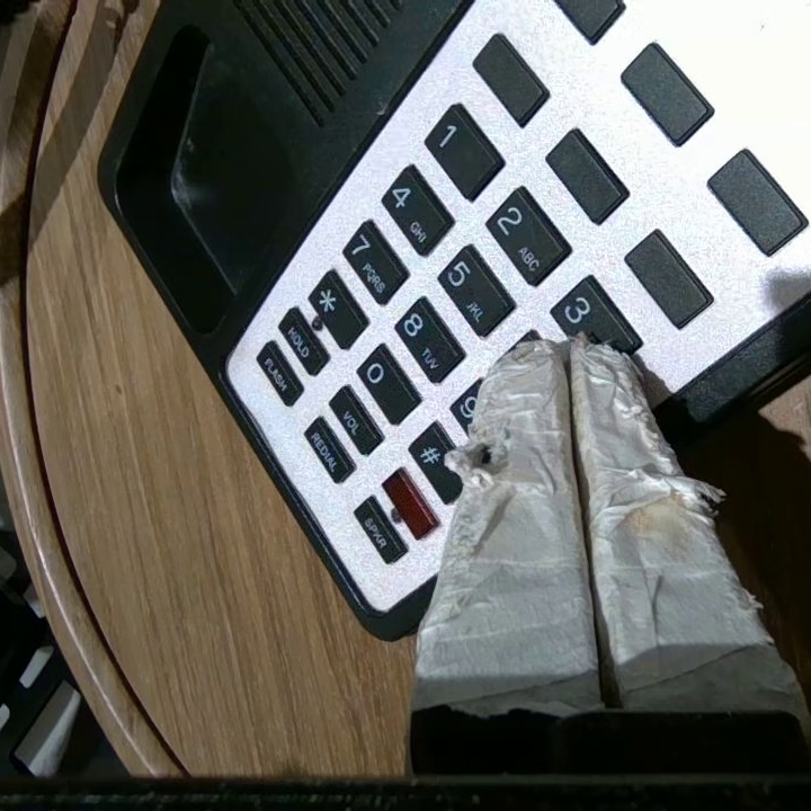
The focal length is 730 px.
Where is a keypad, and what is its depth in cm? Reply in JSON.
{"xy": [475, 291], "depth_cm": 13.5}
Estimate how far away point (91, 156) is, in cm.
25.1
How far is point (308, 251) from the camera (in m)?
0.159
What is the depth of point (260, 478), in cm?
23.4
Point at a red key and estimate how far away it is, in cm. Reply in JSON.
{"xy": [415, 514], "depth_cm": 15.8}
